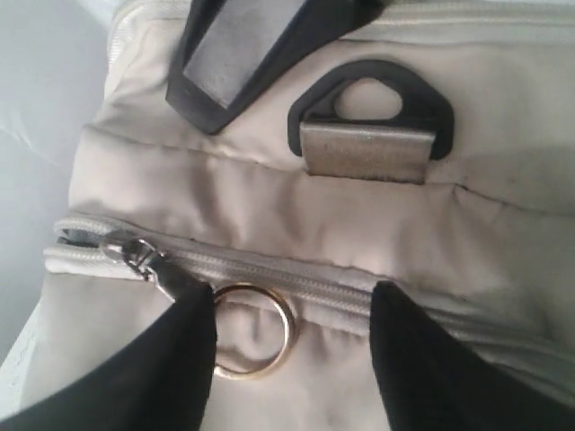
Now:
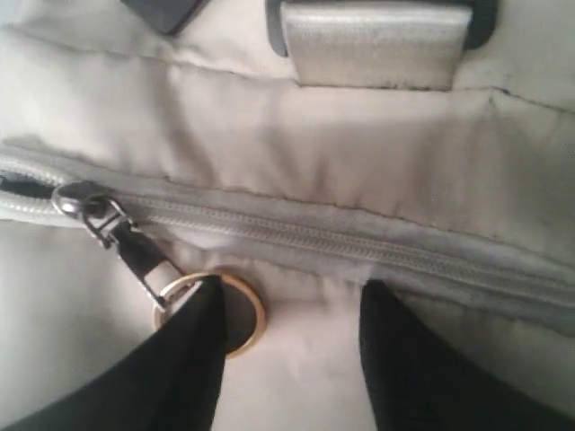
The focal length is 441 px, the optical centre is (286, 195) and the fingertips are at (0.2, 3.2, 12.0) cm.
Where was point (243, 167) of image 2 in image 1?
[258, 232]
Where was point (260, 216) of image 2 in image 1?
[268, 268]
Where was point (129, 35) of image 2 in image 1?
[180, 134]
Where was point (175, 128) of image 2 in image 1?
[208, 202]
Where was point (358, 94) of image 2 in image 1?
[354, 183]
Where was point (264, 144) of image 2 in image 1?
[278, 215]
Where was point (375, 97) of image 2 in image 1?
[366, 185]
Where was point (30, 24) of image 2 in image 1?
[105, 123]
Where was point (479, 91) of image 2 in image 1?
[444, 185]
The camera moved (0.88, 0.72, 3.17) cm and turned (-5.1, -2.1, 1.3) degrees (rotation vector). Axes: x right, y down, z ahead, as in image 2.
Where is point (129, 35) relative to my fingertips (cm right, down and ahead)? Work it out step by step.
In image 1: (180, 134)
Lens distortion: small
With the camera's turn undone = (180, 134) rotated by (5.1, 2.1, -1.3) degrees = (194, 96)
Disparity in x = 194 - 129 = 65 px
Pixels from centre = 194 - 286 = -92 px
Depth = (focal length * move right - pixels from centre * move ahead) / disparity = (441 * 0.88 - (-92) * 3.17) / 65 = (388.08 - (-291.64)) / 65 = 679.72 / 65 = 10.5 cm
Right of the camera = (x - centre x) * depth / focal length = (129 - 286) * 10.5 / 441 = -3.7 cm
Down from the camera = (y - centre y) * depth / focal length = (35 - 195) * 10.5 / 441 = -3.8 cm
From the fingertips = (right, down, depth) - fingertips = (-3.7, -3.8, 10.5) - (0.2, 3.2, 12.0) = (-3.9, -7.0, -1.5) cm
Is that point where the fingertips would close? no
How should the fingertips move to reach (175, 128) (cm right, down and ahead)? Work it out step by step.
In image 1: (208, 202)
Lens distortion: small
With the camera's turn undone = (208, 202) rotated by (5.1, 2.1, -1.3) degrees = (224, 164)
Disparity in x = 224 - 175 = 49 px
Pixels from centre = 224 - 286 = -62 px
Depth = (focal length * move right - pixels from centre * move ahead) / disparity = (441 * 0.88 - (-62) * 3.17) / 49 = (388.08 - (-196.54)) / 49 = 584.62 / 49 = 11.9 cm
Right of the camera = (x - centre x) * depth / focal length = (175 - 286) * 11.9 / 441 = -3.0 cm
Down from the camera = (y - centre y) * depth / focal length = (128 - 195) * 11.9 / 441 = -1.8 cm
From the fingertips = (right, down, depth) - fingertips = (-3.0, -1.8, 11.9) - (0.2, 3.2, 12.0) = (-3.2, -5.0, -0.1) cm
Is that point where the fingertips would close? no
